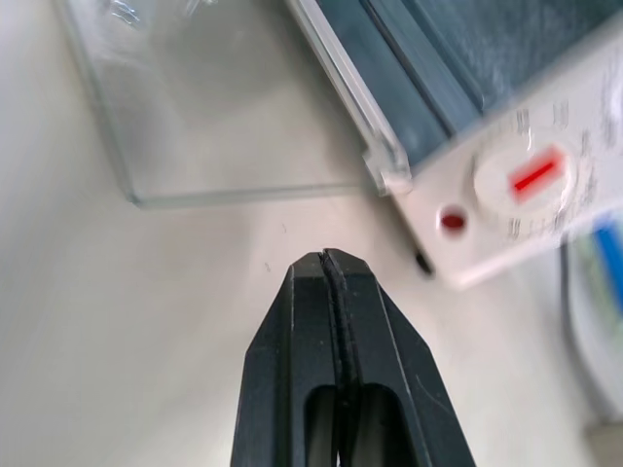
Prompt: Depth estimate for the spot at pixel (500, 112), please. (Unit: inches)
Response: 7.0 inches.

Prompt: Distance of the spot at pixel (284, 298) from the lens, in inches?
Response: 3.0 inches.

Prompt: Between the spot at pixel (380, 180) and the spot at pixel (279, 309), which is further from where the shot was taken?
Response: The spot at pixel (380, 180).

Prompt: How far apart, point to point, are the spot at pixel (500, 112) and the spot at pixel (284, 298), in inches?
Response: 6.1 inches.

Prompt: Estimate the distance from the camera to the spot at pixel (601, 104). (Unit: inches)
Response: 6.1 inches.

